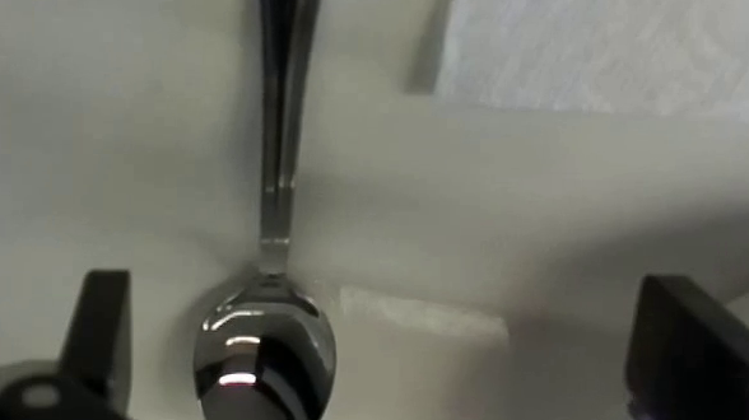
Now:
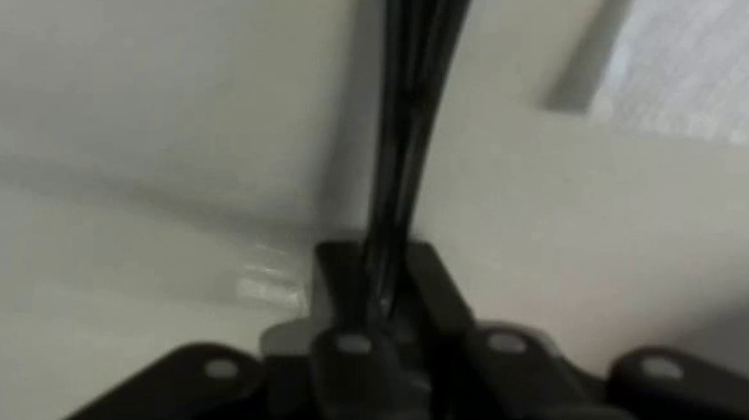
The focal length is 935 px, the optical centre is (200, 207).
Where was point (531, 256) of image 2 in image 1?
[426, 217]
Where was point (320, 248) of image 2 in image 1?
moved
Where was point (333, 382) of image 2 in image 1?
on the gripper
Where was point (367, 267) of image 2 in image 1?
moved
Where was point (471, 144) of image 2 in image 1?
[355, 125]
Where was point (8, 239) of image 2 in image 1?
out of view
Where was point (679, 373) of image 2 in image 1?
on the gripper
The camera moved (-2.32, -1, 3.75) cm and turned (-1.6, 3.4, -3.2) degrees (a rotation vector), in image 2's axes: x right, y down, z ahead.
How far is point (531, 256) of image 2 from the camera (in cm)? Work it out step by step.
In image 1: (426, 217)
Lens distortion: small
With the camera's turn undone = (426, 217) rotated by (1.6, -3.4, 3.2) degrees = (368, 202)
Shift in x = 368 − 531 = -163 px
Pixels from centre = 368 − 200 = 168 px
Depth = (focal length × move right − pixels from centre × move ahead) / shift = (935 × (-2.32) − 168 × 3.75) / (-163) = (-2169.2 − 630) / (-163) = -2799.2 / (-163) = 17.2 cm
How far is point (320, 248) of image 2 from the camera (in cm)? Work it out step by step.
In image 1: it moved, so can't triangulate
Depth ≈ 16.2 cm
